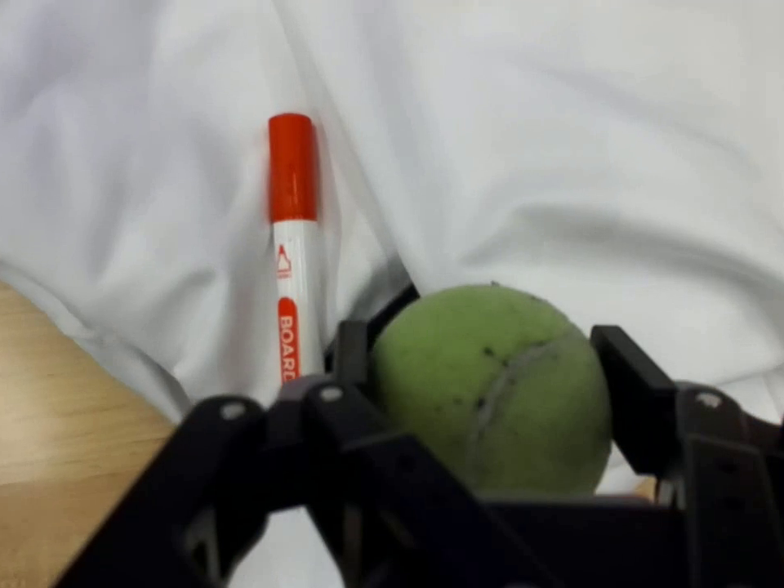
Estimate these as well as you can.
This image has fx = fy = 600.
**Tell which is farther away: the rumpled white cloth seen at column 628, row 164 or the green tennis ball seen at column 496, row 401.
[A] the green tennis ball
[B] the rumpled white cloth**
B

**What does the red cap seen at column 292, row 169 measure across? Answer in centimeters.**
1.5 cm

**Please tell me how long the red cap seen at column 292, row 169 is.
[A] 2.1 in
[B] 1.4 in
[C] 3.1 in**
B

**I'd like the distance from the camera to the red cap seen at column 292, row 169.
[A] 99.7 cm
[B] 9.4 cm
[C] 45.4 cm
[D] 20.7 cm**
D

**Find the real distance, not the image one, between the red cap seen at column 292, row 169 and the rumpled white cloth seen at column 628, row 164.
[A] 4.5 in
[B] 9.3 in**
A

